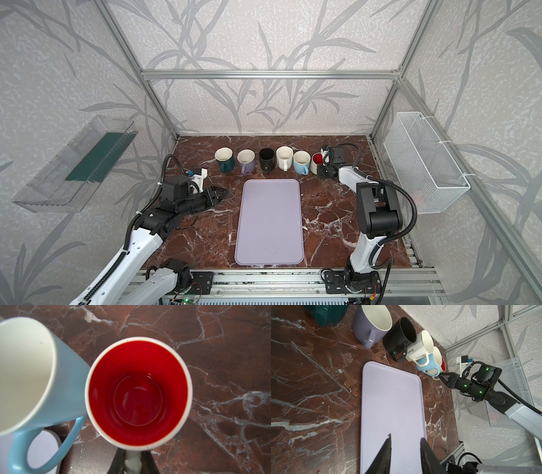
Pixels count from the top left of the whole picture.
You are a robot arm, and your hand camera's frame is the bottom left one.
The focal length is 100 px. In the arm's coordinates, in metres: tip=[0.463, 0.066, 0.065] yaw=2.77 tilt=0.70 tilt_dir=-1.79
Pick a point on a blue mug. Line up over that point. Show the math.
Blue mug: pixel (70, 387)
Where the gripper would land: (133, 444)
Gap right in the picture ≈ -0.047 m
Gap up in the picture ≈ 0.047 m
Picture right, in the arm's axes = (cos(yaw), sin(yaw)) = (cos(2.77), sin(2.77)) = (-0.932, 0.363)
Picture up, in the arm's axes = (-sin(yaw), cos(yaw)) = (-0.363, -0.932)
Move = gap right · picture right + gap up · picture up = -0.047 · (-0.932, 0.363) + 0.047 · (-0.363, -0.932) = (0.027, -0.061) m
Target = tip + move = (0.463, 0.066) + (0.027, -0.061) = (0.490, 0.005) m
Distance to move = √(0.027² + (-0.061)²) = 0.067 m
Lined up already (within 0.02 m)? 0.067 ≥ 0.02, so no
